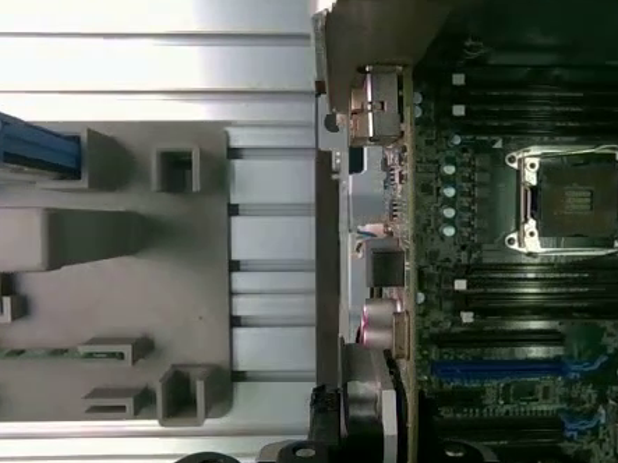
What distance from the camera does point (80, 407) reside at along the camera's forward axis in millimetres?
395

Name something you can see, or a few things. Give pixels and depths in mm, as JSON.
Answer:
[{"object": "open processor socket", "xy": [581, 194], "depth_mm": 365}, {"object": "gpu", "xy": [389, 462], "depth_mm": 111}]

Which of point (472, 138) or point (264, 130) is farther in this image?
point (264, 130)

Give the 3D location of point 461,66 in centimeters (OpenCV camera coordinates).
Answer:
(10.1, -10.9, 35.9)

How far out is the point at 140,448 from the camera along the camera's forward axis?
40.5 centimetres

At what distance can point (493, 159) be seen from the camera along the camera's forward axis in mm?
369

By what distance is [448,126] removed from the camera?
36.7cm

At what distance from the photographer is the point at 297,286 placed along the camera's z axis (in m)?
0.396

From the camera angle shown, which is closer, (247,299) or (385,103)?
(385,103)

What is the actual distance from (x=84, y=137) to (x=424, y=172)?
0.221 meters

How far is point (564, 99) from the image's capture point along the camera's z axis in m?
0.364

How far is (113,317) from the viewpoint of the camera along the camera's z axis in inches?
15.68

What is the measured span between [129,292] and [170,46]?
6.92 inches

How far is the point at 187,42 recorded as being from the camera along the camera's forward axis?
1.295ft

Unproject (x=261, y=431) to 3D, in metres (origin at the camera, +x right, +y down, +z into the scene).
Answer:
(-0.034, 0.146, 0.400)

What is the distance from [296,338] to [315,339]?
1.4cm

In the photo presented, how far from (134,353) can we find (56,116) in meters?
0.176

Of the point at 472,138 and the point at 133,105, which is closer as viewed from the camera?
the point at 472,138
